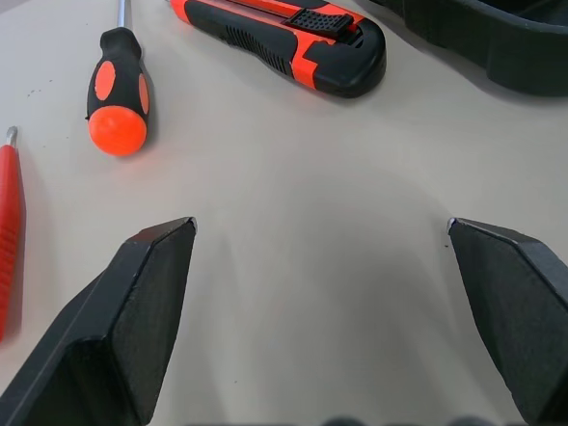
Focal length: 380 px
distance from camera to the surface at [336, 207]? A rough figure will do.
Close to 0.13 metres.

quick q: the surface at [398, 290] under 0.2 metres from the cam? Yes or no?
yes

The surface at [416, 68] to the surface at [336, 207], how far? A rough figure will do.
Looks like 0.07 metres.

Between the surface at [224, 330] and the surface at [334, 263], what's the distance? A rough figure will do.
Best guess: 0.04 metres.

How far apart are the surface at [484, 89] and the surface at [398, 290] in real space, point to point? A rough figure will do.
Just about 0.08 metres.

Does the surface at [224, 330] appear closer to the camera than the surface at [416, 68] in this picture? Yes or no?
yes

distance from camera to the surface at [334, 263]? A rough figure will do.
Close to 0.12 metres.

